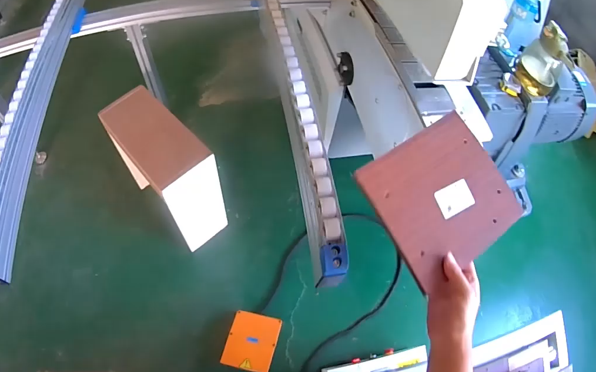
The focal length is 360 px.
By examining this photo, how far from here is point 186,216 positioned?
116.5cm

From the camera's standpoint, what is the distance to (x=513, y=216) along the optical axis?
510 mm

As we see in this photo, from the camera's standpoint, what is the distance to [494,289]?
165.6 cm

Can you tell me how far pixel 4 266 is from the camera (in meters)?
0.554

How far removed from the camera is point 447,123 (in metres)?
0.547

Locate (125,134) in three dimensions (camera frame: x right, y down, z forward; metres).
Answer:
(-0.582, -0.178, 1.121)

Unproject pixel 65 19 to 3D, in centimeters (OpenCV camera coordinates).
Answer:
(-73.6, -56.1, 90.8)

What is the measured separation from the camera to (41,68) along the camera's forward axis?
764 millimetres

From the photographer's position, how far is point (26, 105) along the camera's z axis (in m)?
0.691

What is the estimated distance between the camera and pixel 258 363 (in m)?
1.234

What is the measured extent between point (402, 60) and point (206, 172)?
0.666m

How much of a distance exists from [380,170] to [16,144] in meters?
0.777

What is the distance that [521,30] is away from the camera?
31.35 inches

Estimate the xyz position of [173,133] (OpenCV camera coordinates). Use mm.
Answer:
(-403, -172, 1120)

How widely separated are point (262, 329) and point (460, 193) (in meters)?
1.030
